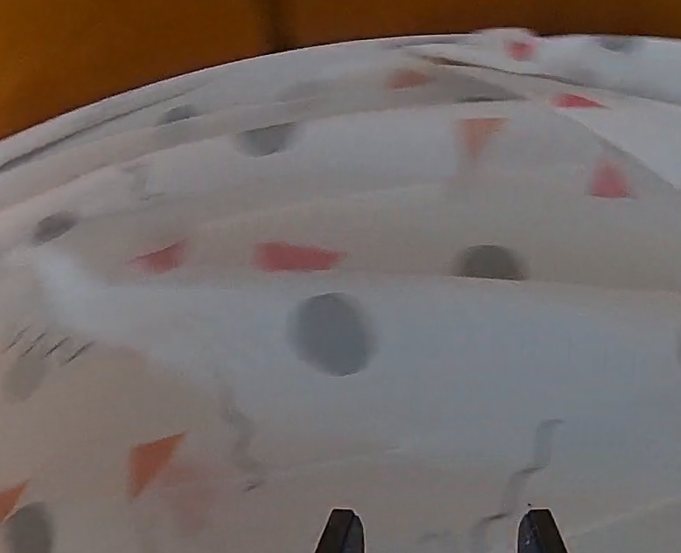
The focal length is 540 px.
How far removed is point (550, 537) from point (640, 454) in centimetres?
9.1

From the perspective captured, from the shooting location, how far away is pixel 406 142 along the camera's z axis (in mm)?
262

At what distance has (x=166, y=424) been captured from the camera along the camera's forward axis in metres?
0.21

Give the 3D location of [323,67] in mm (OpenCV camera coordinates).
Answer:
(-16, -142, 346)

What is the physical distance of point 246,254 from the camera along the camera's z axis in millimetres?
254

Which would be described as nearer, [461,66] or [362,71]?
[461,66]

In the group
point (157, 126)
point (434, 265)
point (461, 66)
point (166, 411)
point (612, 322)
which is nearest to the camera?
point (612, 322)

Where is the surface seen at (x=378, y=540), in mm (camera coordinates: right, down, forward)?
(11, 89, 167)

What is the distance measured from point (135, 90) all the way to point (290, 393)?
269mm

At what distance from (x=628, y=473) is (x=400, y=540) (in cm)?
8.4

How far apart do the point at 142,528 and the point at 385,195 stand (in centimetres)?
18.5

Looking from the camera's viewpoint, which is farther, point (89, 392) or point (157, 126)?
point (157, 126)

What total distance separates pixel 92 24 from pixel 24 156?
0.11 m

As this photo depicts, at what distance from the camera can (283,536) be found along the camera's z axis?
17.3cm

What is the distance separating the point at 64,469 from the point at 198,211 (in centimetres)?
13.9

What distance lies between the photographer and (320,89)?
1.121 feet

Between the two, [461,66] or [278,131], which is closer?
[278,131]

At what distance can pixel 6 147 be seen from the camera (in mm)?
353

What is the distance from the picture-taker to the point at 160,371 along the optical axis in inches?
9.04

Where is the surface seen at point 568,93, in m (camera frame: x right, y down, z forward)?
(0.120, -0.107, 0.269)

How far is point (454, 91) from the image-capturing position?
31.2 cm

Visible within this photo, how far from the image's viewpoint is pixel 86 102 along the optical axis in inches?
14.20

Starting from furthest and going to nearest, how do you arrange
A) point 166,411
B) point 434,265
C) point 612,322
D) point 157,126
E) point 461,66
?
point 157,126, point 461,66, point 434,265, point 166,411, point 612,322
